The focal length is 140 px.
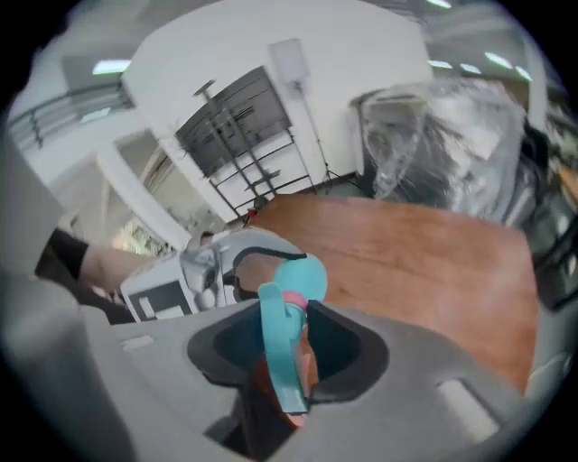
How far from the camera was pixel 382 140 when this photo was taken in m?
0.44

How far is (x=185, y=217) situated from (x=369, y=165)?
4.45m

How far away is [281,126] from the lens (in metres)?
1.16

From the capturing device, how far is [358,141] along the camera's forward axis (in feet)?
3.64

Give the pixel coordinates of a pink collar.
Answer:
(293,299)

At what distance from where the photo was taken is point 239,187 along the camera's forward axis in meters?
1.74

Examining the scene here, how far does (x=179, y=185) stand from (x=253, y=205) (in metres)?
2.56

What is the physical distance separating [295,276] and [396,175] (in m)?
0.49

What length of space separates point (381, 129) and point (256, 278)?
717mm

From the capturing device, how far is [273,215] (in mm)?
595

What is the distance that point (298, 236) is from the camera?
0.43m

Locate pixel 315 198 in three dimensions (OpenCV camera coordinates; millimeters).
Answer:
(103, -134, 539)

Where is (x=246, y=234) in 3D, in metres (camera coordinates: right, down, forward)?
(-0.050, 0.003, 0.149)

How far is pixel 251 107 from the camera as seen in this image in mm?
1011

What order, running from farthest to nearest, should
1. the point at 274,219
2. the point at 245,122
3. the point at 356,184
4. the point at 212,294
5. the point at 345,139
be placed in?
the point at 356,184 → the point at 345,139 → the point at 245,122 → the point at 274,219 → the point at 212,294

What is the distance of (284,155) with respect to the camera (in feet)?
4.79

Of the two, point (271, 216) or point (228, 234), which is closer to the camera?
point (228, 234)

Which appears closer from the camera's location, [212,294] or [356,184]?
[212,294]
